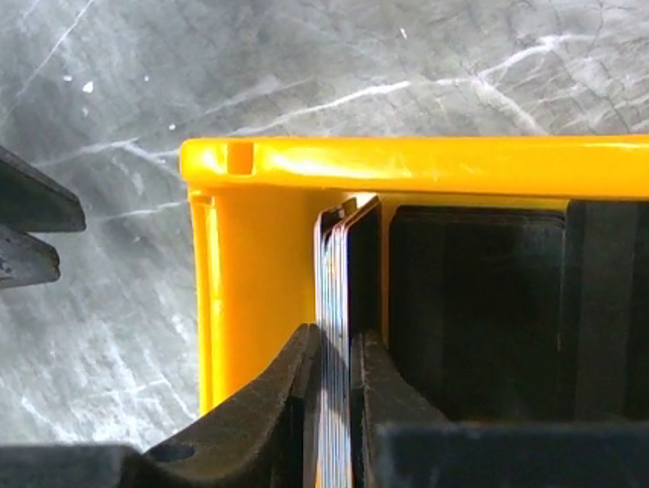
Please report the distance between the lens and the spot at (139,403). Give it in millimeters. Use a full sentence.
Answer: The spot at (139,403) appears at a camera distance of 265 millimeters.
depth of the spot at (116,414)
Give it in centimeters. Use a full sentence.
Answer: The spot at (116,414) appears at a camera distance of 27.3 centimeters.
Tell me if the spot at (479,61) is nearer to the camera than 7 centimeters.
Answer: No.
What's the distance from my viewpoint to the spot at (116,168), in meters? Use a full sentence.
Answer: The spot at (116,168) lies at roughly 0.258 meters from the camera.
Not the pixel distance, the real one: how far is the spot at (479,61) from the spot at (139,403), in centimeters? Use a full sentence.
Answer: The straight-line distance between the spot at (479,61) and the spot at (139,403) is 19.8 centimeters.
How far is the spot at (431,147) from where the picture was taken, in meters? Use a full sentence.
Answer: The distance between the lens and the spot at (431,147) is 0.120 meters.
